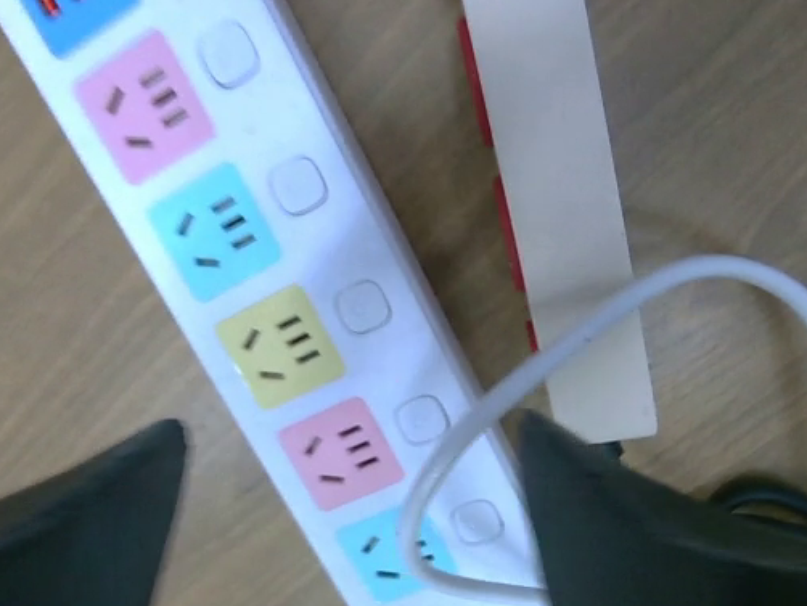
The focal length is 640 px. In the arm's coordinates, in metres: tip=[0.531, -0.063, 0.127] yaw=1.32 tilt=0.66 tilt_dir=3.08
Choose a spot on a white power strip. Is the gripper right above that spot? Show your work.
White power strip: at (171, 66)
Spot straight below the gripper: (387, 363)
Error right in the image ≈ -0.065 m
Error up in the image ≈ 0.094 m
Image right, in the arm's axes = (cos(yaw), sin(yaw)) = (cos(1.32), sin(1.32)) = (0.248, 0.969)
Image up, in the arm's axes = (-sin(yaw), cos(yaw)) = (-0.969, 0.248)
Move = error right * image right + error up * image up = -0.065 * (0.248, 0.969) + 0.094 * (-0.969, 0.248) = (-0.107, -0.040) m
New position = tip + move = (0.531, -0.063) + (-0.107, -0.040) = (0.424, -0.103) m
Distance to move = sqrt((-0.107)^2 + (-0.040)^2) = 0.114 m
Lined up (within 0.02 m)? 0.114 >= 0.02, so no
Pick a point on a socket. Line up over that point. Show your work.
Socket: at (278, 344)
Spot straight below the gripper: (387, 363)
Error right in the image ≈ -0.037 m
Error up in the image ≈ 0.006 m
Image right, in the arm's axes = (cos(yaw), sin(yaw)) = (cos(1.32), sin(1.32)) = (0.248, 0.969)
Image up, in the arm's axes = (-sin(yaw), cos(yaw)) = (-0.969, 0.248)
Move = error right * image right + error up * image up = -0.037 * (0.248, 0.969) + 0.006 * (-0.969, 0.248) = (-0.015, -0.034) m
New position = tip + move = (0.531, -0.063) + (-0.015, -0.034) = (0.516, -0.097) m
Distance to move = sqrt((-0.015)^2 + (-0.034)^2) = 0.037 m
Already lined up (within 0.02 m)? 0.037 >= 0.02, so no
